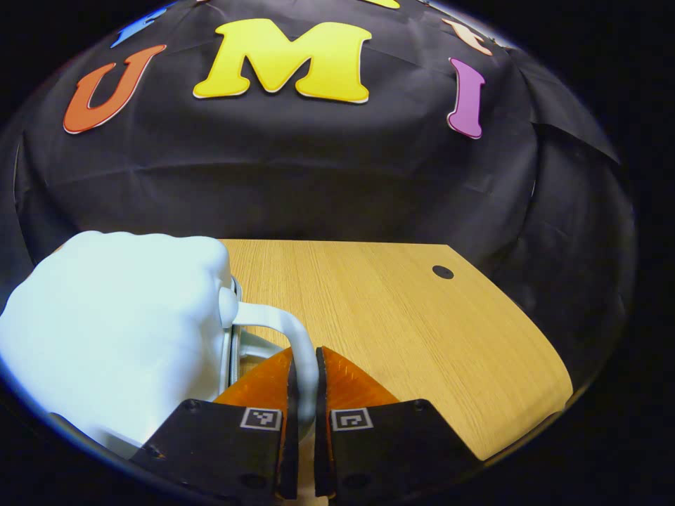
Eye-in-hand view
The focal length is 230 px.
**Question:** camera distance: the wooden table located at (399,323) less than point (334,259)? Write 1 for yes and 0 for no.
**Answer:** 1

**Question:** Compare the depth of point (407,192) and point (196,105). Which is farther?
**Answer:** Point (407,192).

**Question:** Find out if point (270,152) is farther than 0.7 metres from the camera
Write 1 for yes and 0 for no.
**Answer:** 0

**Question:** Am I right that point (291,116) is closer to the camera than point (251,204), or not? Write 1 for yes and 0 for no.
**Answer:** 1

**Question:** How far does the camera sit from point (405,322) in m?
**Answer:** Roughly 0.315 metres.

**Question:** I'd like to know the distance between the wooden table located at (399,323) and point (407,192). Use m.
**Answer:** Roughly 0.350 metres.

